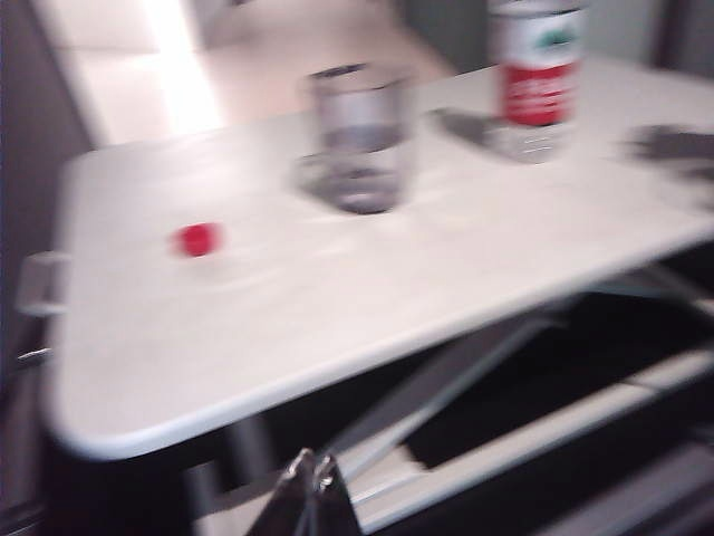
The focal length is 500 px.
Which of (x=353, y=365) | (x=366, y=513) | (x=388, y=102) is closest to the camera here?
(x=353, y=365)

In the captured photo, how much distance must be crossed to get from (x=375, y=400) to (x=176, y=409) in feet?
0.976

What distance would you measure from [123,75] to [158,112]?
1.384m

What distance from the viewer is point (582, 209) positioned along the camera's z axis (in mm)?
400

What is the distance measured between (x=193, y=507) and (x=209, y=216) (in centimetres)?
27.9

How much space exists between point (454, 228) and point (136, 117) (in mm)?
3724

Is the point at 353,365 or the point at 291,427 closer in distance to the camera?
the point at 353,365

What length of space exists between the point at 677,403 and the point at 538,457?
17.2 centimetres

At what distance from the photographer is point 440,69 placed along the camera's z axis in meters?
3.844

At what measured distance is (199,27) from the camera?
214.28 inches

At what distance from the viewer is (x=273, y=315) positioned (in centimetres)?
32.7

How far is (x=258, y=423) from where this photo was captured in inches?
21.23

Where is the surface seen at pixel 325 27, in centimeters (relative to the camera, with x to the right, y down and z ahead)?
(-44.9, -261.9, 550.8)

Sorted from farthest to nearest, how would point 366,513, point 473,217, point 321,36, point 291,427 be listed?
1. point 321,36
2. point 291,427
3. point 366,513
4. point 473,217

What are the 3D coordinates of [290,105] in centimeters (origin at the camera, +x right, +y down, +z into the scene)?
(-52.5, -113.1, 350.4)

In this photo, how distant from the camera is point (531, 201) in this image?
41.8 cm

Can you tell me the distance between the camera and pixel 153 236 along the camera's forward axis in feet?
1.407

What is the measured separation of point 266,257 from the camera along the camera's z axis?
0.386 m

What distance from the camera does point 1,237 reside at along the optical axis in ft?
4.522

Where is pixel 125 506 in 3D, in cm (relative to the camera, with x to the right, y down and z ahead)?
(-23.3, 22.9, 49.2)

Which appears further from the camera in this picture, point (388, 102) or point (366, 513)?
point (366, 513)

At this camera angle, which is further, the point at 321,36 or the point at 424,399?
the point at 321,36

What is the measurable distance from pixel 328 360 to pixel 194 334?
9.2cm
